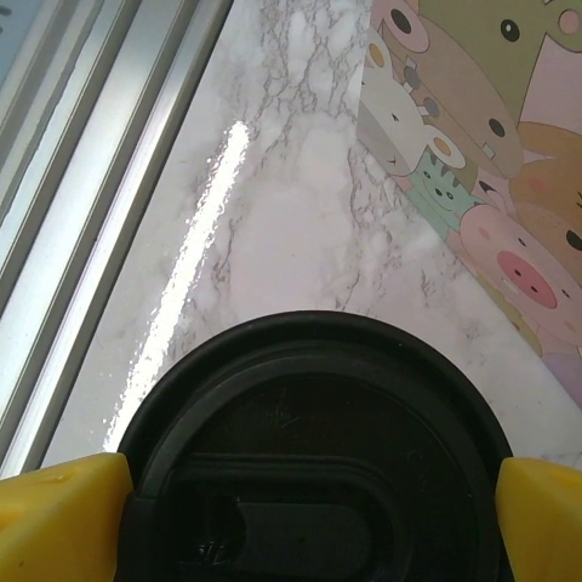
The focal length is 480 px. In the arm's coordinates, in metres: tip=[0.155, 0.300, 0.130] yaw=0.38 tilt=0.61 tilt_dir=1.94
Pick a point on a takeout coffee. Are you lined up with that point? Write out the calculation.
Takeout coffee: at (312, 426)
Going straight down, the gripper lands at: (313, 476)
Gap right in the picture ~ 0.000 m
Gap up in the picture ~ 0.010 m
Picture right, in the arm's axes = (cos(yaw), sin(yaw)) = (cos(0.38), sin(0.38)) = (0.929, 0.371)
Picture up, in the arm's axes = (-sin(yaw), cos(yaw)) = (-0.371, 0.929)
Move = gap right * picture right + gap up * picture up = 0.000 * (0.929, 0.371) + 0.010 * (-0.371, 0.929) = (-0.004, 0.009) m
Target = tip + move = (0.155, 0.300) + (-0.004, 0.009) = (0.151, 0.309) m
Length of the move = sqrt((-0.004)**2 + 0.009**2) = 0.010 m
Lined up (within 0.02 m)? 0.010 < 0.02, so yes
